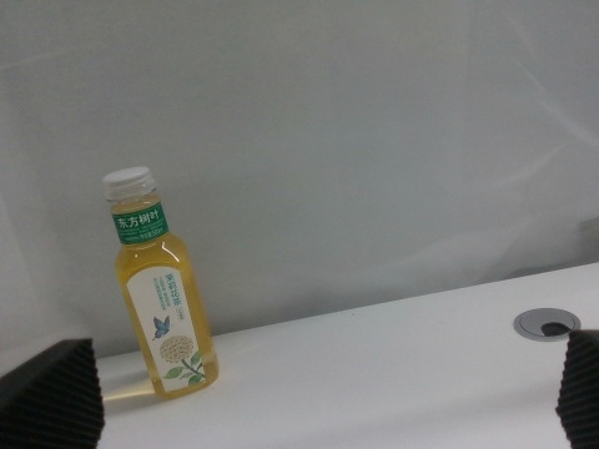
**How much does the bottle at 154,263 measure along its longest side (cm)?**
21.3 cm.

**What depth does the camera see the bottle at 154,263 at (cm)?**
48.4 cm.

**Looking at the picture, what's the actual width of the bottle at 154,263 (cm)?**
5.9 cm.

